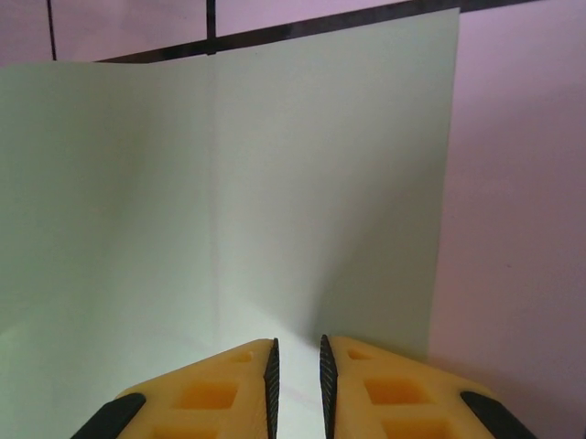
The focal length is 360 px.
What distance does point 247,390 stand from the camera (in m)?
0.065

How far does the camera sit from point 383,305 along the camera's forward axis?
8.6 centimetres

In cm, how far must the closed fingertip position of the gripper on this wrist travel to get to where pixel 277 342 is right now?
0.9

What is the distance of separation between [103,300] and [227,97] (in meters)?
0.120

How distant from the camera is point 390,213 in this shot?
0.082 m

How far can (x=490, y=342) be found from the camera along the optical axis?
7.4 centimetres

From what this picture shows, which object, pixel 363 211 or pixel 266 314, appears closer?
pixel 363 211

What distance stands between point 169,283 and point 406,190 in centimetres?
9.5

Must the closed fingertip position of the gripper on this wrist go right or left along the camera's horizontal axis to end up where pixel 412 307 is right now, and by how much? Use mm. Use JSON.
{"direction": "right", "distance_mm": 25}

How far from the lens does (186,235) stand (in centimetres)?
12.4

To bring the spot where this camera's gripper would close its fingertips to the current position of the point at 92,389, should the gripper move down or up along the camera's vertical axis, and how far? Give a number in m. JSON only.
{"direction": "down", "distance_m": 0.056}

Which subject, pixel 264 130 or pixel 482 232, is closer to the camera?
pixel 482 232

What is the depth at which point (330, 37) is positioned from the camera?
83 millimetres

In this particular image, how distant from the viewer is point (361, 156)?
83mm

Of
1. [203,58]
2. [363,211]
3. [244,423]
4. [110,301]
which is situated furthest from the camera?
[110,301]

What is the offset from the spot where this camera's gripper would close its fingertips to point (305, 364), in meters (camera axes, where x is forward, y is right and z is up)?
(0.010, 0.002, -0.006)

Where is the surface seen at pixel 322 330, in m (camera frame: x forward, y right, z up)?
(0.098, 0.008, -0.029)

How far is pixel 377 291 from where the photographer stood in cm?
8.7

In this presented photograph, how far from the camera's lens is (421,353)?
83mm

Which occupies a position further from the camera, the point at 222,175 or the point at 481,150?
the point at 222,175

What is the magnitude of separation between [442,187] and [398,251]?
0.017m

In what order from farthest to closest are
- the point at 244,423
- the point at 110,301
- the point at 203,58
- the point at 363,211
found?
the point at 110,301 → the point at 203,58 → the point at 363,211 → the point at 244,423

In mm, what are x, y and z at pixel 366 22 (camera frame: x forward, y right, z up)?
(78, 16, 44)

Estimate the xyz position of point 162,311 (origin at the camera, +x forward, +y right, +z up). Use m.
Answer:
(0.141, -0.051, -0.034)

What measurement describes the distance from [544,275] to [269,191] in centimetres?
6.5

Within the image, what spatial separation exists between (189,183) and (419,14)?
8.1 centimetres

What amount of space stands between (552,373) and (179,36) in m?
0.128
